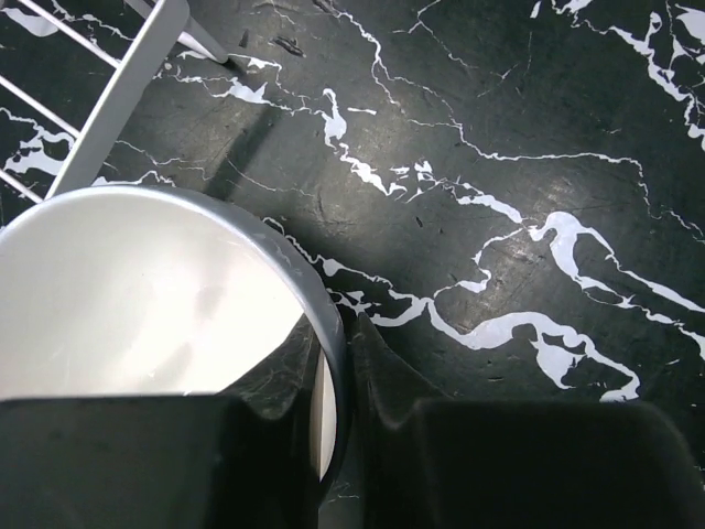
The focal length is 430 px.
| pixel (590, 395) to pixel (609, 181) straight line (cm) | 8.4 |
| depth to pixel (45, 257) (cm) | 12.5 |
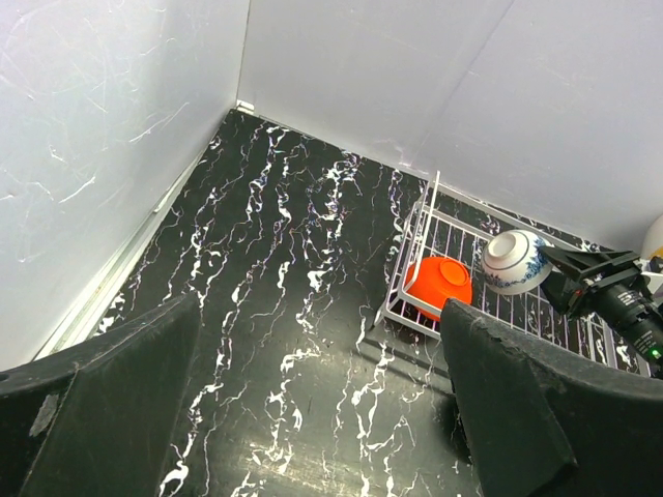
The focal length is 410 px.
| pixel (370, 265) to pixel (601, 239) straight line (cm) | 61.1 |
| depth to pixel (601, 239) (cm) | 93.3 |
